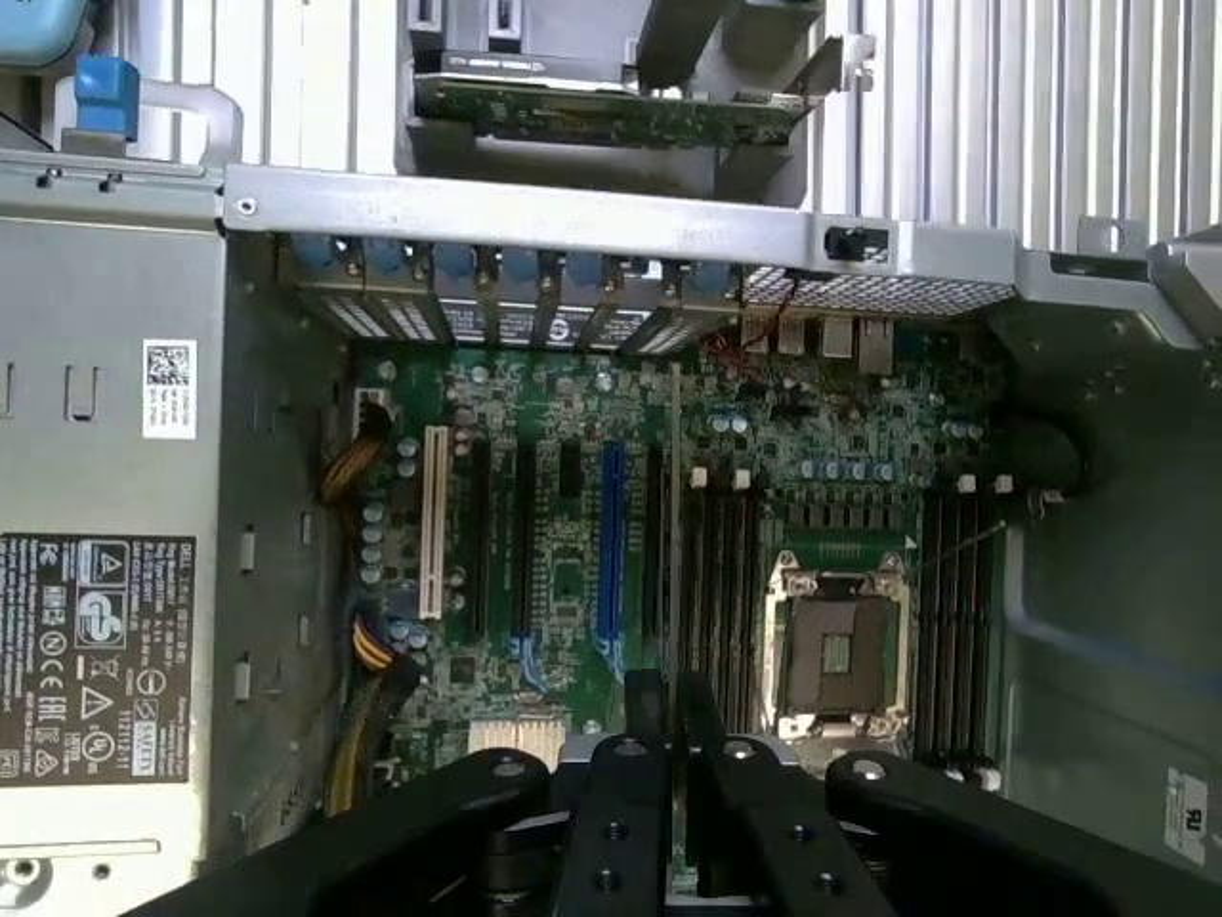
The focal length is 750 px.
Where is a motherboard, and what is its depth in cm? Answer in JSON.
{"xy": [583, 516], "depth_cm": 35.6}
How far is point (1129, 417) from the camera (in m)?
0.312
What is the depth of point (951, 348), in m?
0.379
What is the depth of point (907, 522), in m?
0.378
